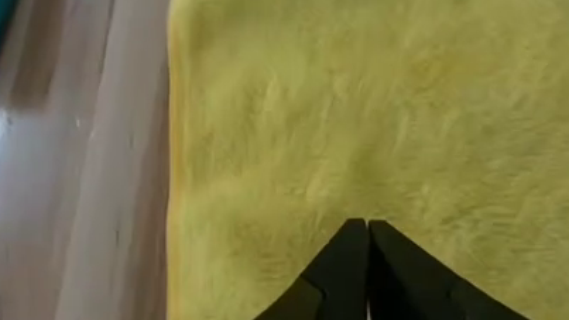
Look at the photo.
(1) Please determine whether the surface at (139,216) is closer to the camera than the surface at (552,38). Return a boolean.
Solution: false
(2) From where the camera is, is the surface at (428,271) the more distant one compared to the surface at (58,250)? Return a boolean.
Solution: false
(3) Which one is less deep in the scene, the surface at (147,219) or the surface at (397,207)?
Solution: the surface at (397,207)
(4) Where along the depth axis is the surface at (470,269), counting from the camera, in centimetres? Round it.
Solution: 13 cm
